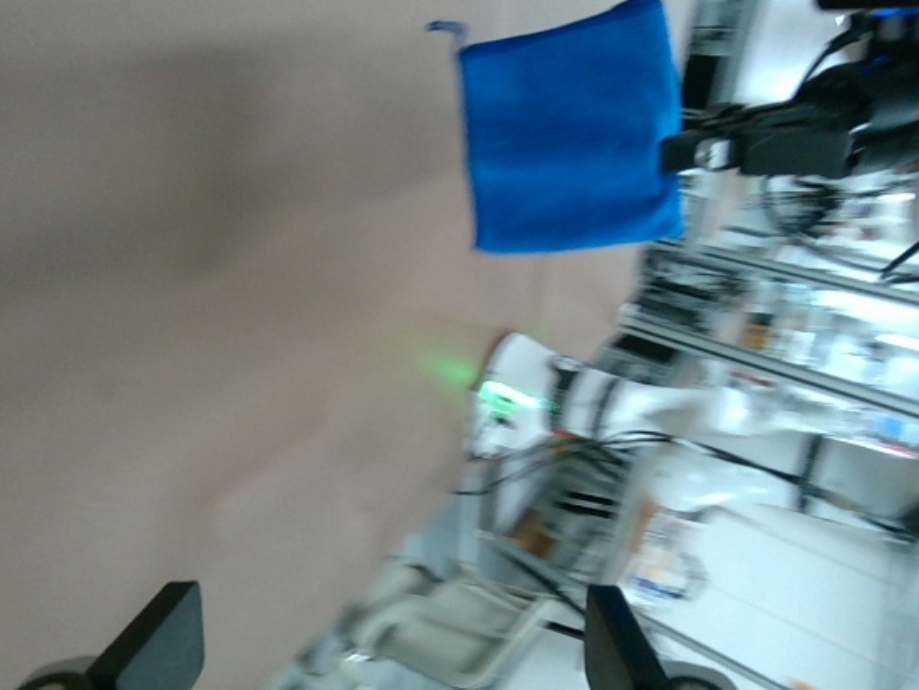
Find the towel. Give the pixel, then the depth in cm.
(572,123), 43.7 centimeters
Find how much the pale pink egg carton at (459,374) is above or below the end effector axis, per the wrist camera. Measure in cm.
not visible
